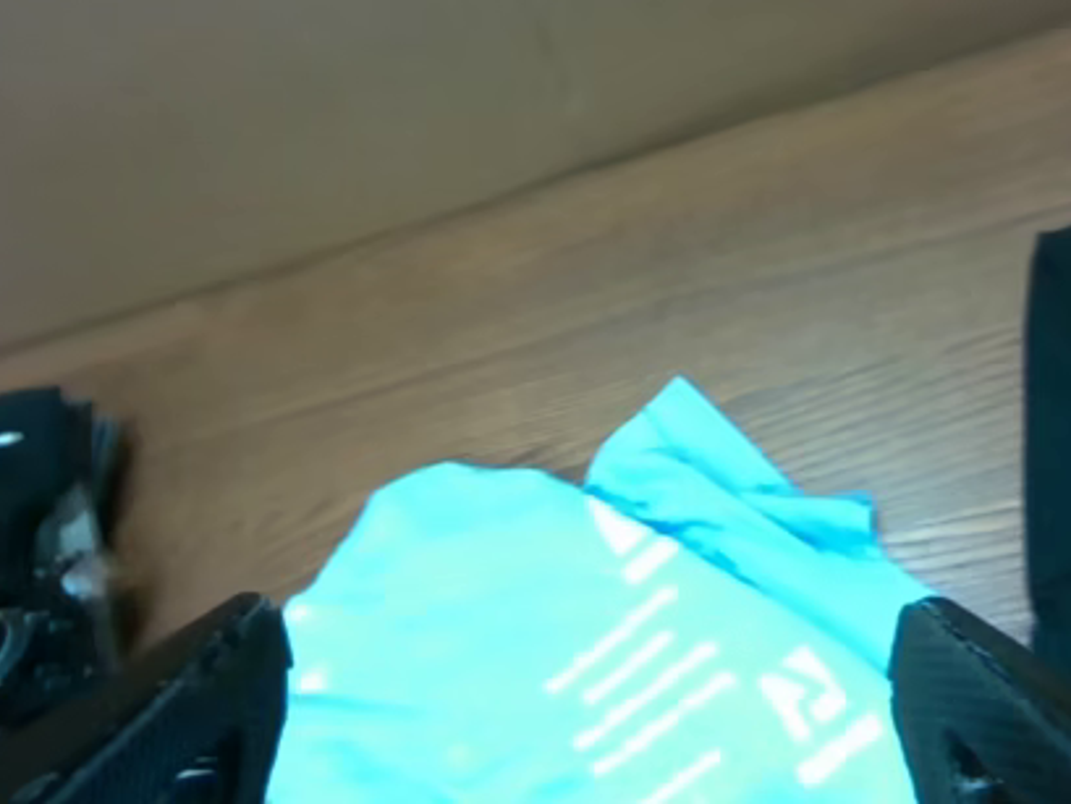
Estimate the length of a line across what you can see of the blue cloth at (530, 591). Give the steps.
Actual size ≈ 44.0 cm
Edge pixels: (307, 591), (925, 591)
Size in pixels = 925 − 307 = 618 px
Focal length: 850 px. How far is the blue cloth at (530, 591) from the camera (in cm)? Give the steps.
Distance from the camera = focal length × actual size ÷ size in pixels = 850 × 44.0 ÷ 618 = 60.5 cm
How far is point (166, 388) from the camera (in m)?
0.801
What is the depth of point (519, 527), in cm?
62.0
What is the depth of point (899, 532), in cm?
54.3
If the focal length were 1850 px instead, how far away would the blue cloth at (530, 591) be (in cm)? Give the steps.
Distance from the camera = focal length × actual size ÷ size in pixels = 1850 × 44.0 ÷ 618 = 131.7 cm
